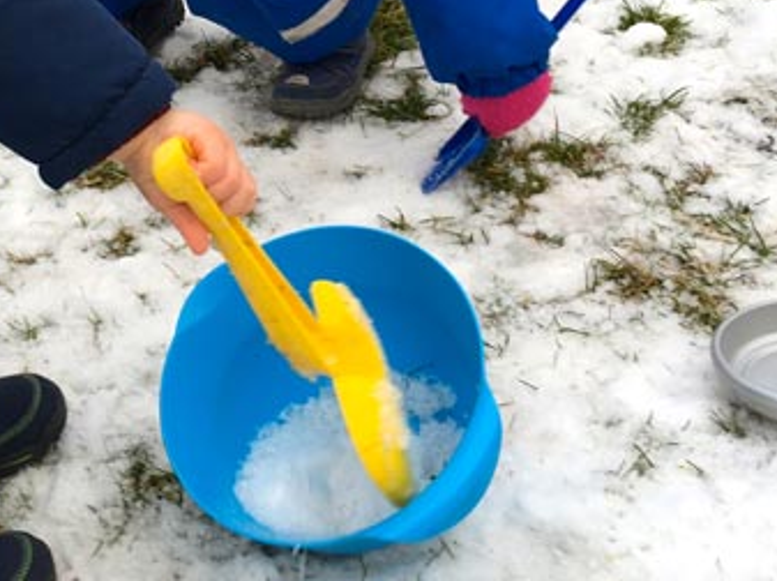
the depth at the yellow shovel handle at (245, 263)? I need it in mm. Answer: 921 millimeters
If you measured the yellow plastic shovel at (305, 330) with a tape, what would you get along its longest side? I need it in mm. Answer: 262 millimeters
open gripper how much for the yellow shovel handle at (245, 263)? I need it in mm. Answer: 23 millimeters
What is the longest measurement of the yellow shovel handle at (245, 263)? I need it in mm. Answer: 162 millimeters
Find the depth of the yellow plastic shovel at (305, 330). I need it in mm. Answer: 970 millimeters
